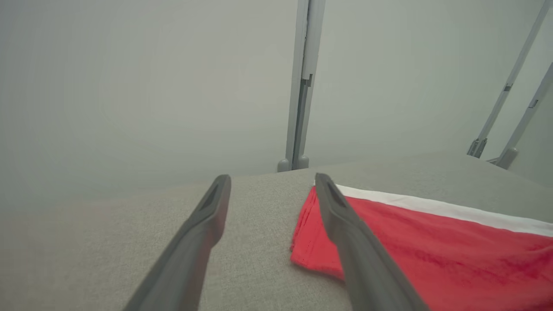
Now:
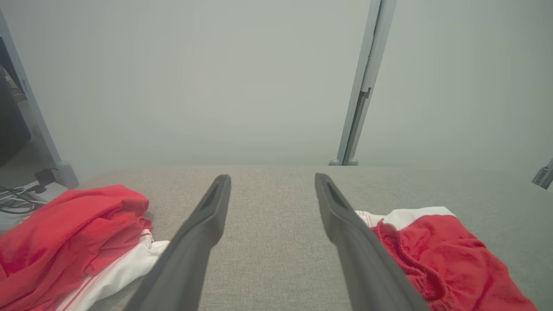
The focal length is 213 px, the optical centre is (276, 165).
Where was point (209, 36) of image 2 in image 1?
[88, 14]
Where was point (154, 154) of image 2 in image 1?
[40, 187]
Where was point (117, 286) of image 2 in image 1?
out of view
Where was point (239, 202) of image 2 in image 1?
[134, 269]
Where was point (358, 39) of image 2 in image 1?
[291, 16]
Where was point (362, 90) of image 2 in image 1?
[303, 78]
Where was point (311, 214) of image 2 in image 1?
[253, 268]
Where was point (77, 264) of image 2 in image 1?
out of view
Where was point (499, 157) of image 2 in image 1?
[439, 136]
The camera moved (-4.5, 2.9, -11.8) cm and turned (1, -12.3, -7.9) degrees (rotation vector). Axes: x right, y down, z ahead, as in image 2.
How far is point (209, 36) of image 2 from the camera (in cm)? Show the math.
Same point in image 1: (88, 14)
Lens distortion: too large to triangulate
Estimated depth ≈ 56.6 cm
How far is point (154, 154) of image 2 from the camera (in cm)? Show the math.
Same point in image 1: (40, 187)
Lens distortion: too large to triangulate
Estimated depth ≈ 71.5 cm
